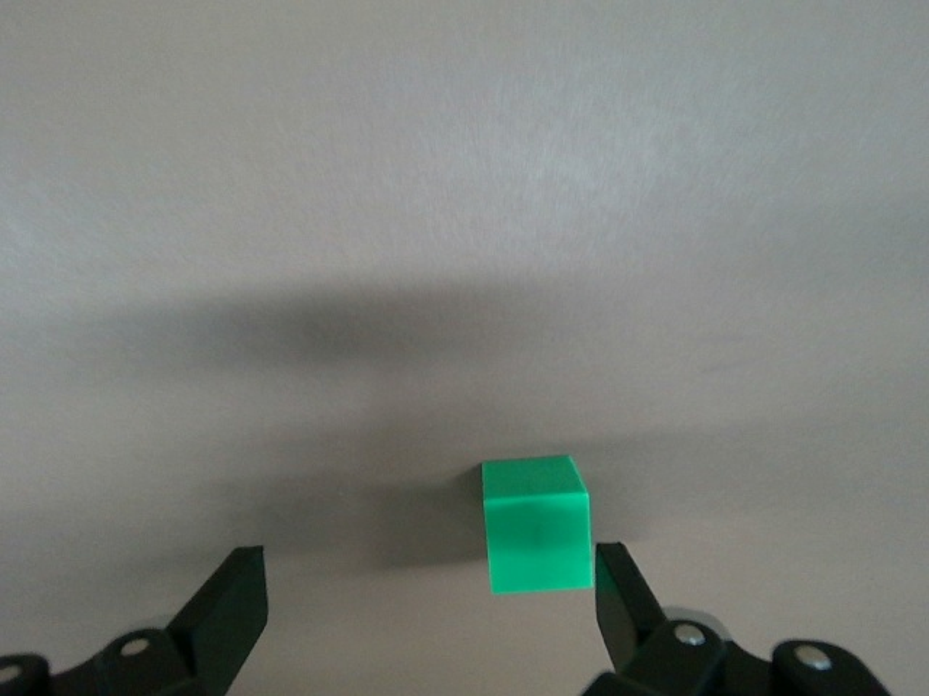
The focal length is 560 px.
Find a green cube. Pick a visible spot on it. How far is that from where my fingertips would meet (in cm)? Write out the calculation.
Where the fingertips would meet: at (431, 554), depth ≈ 16.4 cm
Green cube: at (537, 500), depth ≈ 18.4 cm
Ahead = object depth − fingertip depth = 18.4 − 16.4 = 2.0 cm
Right of the fingertips ≈ 3.4 cm
Down from the fingertips ≈ -1.0 cm
Distance = √(ahead² + right² + down²) = √(2.0² + 3.4² + (-1.0)²) = 4.1 cm
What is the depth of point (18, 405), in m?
0.21
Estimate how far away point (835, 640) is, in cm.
22.7
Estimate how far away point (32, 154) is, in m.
0.19
